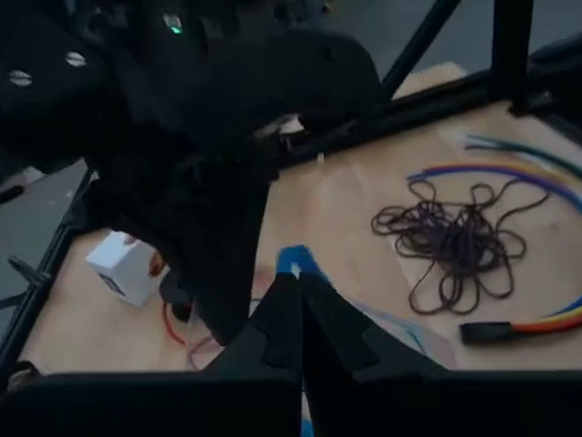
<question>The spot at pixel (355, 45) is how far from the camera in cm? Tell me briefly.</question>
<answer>It's about 12.7 centimetres away.</answer>
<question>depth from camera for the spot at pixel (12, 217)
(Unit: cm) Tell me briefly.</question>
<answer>238.4 centimetres, roughly.</answer>
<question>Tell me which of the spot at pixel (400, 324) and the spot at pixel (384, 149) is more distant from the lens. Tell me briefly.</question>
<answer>The spot at pixel (384, 149).</answer>
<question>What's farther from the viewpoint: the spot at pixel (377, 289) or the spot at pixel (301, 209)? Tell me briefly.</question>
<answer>The spot at pixel (301, 209) lies farther out.</answer>
